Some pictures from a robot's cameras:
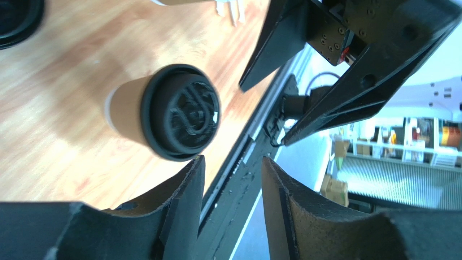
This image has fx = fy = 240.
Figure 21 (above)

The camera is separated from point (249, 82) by 21.2 centimetres.
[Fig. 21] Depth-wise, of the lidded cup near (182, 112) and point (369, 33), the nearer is point (369, 33).
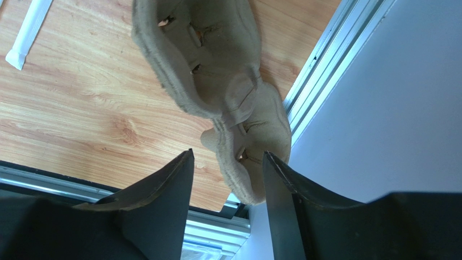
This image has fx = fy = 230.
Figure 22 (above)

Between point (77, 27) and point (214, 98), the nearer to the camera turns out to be point (214, 98).
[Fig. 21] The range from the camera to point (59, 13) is 20.7 centimetres.
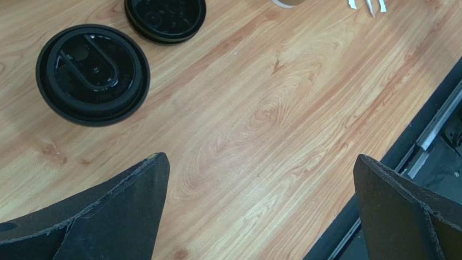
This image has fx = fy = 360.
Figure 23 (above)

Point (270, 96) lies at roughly 46.6 centimetres from the camera.
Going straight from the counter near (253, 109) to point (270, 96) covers 3.1 centimetres.
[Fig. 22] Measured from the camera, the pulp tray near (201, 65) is 21.0 centimetres away.
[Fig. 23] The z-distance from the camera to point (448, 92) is 58.9 centimetres.
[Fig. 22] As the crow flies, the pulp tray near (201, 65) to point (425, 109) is 18.5 centimetres.
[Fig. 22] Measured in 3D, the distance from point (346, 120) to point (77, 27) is 29.0 centimetres.
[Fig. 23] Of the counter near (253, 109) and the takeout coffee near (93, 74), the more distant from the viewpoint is the counter.
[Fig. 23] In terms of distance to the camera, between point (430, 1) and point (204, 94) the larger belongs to point (430, 1).
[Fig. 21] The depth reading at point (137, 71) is 27.3 centimetres.
